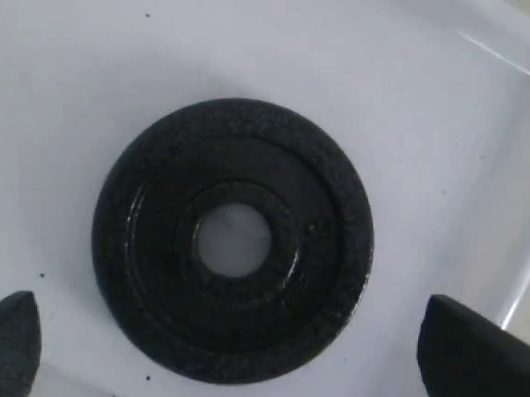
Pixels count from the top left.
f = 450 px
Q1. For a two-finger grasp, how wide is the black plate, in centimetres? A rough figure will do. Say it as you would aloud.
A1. Nine centimetres.

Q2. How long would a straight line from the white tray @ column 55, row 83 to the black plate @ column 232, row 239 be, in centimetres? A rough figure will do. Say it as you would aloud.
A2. Eight centimetres.

